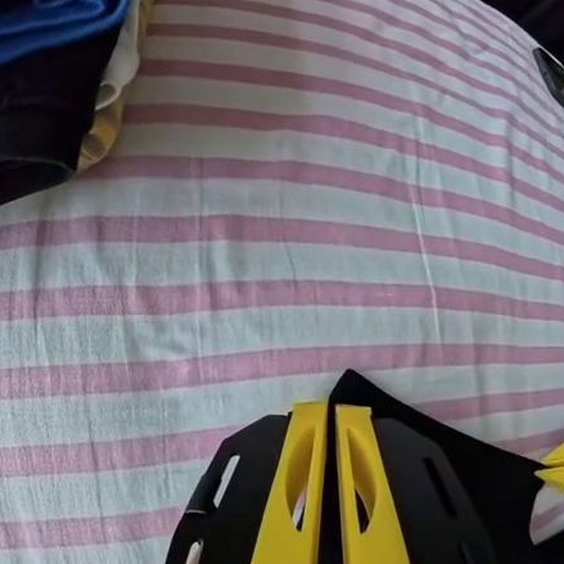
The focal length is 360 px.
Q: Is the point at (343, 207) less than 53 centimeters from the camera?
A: yes
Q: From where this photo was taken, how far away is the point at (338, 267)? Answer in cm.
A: 21.1
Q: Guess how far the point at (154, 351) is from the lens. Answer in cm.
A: 17.0
